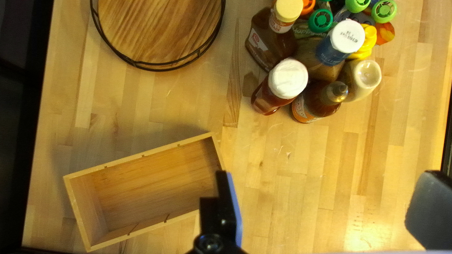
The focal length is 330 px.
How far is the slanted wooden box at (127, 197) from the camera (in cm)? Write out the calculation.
Actual span ≈ 26.5 cm
Edges: (74, 214), (222, 168)
Span in the image = √((222 - 74)² + (214 - 168)²) = 155 px
Distance = focal length × actual span / span in the image = 330 × 26.5 / 155 = 56.4 cm
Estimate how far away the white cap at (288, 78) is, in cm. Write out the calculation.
Actual span ≈ 5.9 cm
Edges: (273, 93), (303, 64)
Span in the image = √((303 - 273)² + (93 - 64)²) = 42 px
Distance = focal length × actual span / span in the image = 330 × 5.9 / 42 = 46.4 cm
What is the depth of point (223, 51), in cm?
61.7
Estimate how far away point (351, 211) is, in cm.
60.8
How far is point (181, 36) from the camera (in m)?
0.596
